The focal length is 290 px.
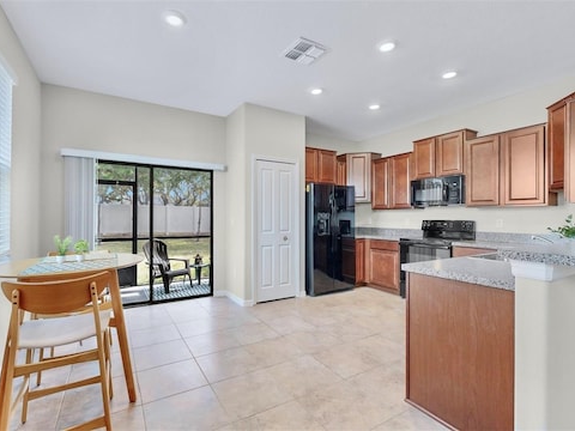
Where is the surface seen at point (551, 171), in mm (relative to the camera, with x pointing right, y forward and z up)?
(2833, 3287, 470)

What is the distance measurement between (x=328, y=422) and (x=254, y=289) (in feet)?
7.89

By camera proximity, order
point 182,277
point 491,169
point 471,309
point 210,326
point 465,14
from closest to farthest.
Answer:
point 471,309, point 465,14, point 210,326, point 491,169, point 182,277

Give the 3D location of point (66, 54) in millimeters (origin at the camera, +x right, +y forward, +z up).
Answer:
(-2147, 2744, 1558)

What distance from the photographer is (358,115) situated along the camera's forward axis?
15.0 feet

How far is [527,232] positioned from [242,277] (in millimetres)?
3680

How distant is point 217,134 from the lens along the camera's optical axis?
4.47 m

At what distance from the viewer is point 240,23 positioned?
7.71 ft

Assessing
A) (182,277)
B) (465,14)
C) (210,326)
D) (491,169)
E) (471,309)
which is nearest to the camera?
(471,309)

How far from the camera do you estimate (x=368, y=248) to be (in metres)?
5.12

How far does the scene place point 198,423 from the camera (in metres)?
1.73

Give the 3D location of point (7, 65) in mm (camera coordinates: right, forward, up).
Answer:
(-2195, 2198, 1175)

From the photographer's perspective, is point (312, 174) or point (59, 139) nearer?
point (59, 139)

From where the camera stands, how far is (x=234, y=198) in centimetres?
431

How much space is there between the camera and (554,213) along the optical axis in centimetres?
356

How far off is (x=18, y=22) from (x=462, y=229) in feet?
17.8

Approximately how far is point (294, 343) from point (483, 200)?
3060 mm

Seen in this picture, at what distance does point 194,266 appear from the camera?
14.7ft

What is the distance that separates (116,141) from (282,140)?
2231 millimetres

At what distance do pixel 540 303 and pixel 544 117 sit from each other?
3375 millimetres

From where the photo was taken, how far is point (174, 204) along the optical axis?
4246 millimetres

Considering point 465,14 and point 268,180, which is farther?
point 268,180

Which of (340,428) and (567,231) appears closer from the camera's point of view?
(340,428)
